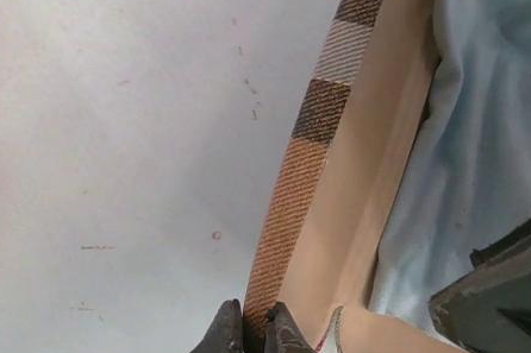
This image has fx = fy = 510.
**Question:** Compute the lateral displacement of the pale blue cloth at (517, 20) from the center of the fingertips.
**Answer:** Compared with the fingertips, the pale blue cloth at (517, 20) sits off to the side by 0.092 meters to the right.

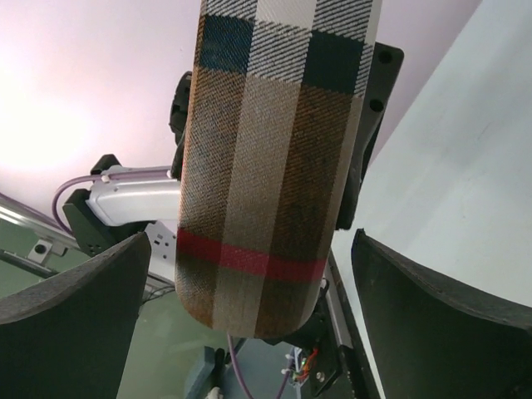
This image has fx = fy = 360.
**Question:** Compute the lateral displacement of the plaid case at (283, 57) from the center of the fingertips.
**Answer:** Compared with the fingertips, the plaid case at (283, 57) sits off to the side by 0.010 meters to the right.

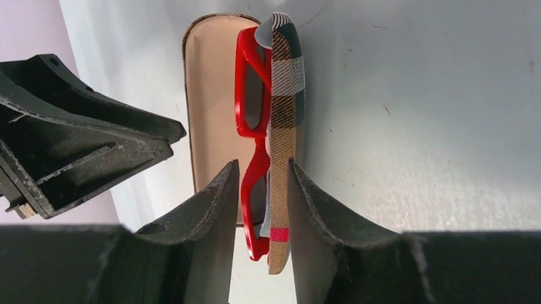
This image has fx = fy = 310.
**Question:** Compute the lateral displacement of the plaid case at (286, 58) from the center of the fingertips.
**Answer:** Compared with the fingertips, the plaid case at (286, 58) sits off to the side by 0.011 meters to the right.

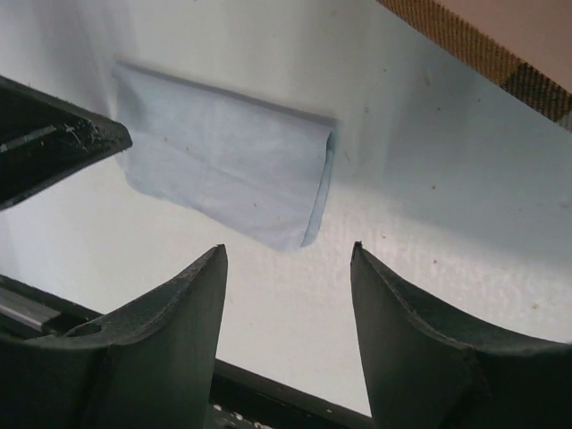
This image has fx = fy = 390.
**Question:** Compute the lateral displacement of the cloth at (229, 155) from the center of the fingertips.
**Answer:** Compared with the fingertips, the cloth at (229, 155) sits off to the side by 0.031 meters to the left.

